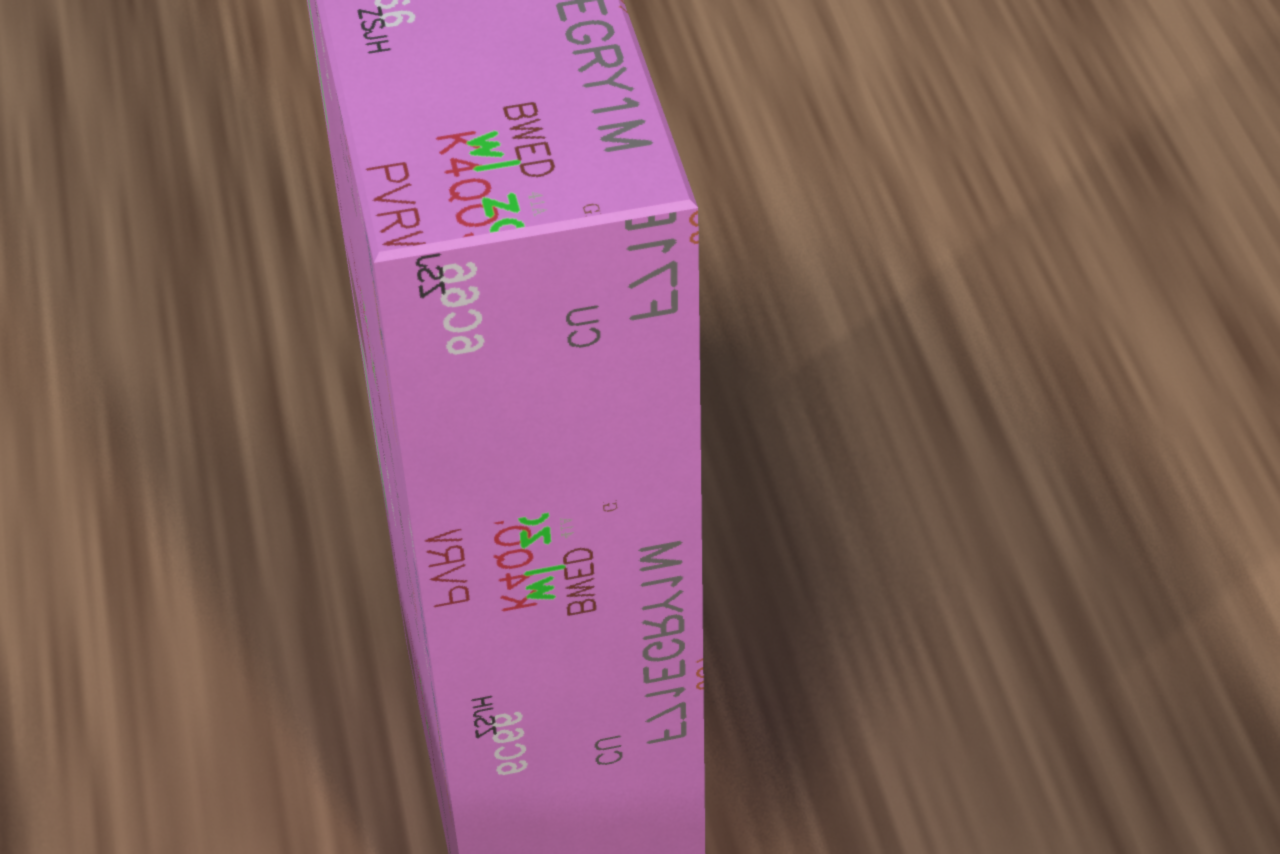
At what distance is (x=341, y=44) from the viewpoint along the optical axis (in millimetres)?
308

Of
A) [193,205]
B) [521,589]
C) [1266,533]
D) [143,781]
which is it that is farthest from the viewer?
[193,205]

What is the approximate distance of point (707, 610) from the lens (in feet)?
1.553

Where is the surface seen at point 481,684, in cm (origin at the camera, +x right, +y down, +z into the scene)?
(-2.2, 3.6, 34.2)

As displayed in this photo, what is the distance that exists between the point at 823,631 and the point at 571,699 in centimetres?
12.8

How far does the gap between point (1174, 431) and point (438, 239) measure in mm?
258

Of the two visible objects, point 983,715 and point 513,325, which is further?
point 983,715

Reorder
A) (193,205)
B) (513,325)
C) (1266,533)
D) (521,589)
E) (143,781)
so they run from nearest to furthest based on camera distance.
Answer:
1. (513,325)
2. (521,589)
3. (143,781)
4. (1266,533)
5. (193,205)

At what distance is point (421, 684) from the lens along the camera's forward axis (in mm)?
411

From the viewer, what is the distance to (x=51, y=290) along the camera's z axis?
54.0cm

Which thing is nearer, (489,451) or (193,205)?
(489,451)

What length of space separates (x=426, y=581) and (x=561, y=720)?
1.57 inches

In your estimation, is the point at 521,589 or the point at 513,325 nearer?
the point at 513,325

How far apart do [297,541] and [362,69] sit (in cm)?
19.9

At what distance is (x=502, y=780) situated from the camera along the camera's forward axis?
14.17 inches

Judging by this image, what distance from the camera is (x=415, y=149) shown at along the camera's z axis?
29.4 cm

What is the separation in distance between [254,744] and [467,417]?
0.559 feet

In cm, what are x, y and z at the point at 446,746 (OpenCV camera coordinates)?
(-2.8, 4.6, 35.1)

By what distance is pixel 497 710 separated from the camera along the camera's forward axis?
34.7 centimetres

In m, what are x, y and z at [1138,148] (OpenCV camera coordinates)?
(0.115, -0.064, 0.563)

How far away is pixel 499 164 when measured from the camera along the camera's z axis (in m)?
0.291

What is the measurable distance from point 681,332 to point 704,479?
0.197m

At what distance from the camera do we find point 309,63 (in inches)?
23.31
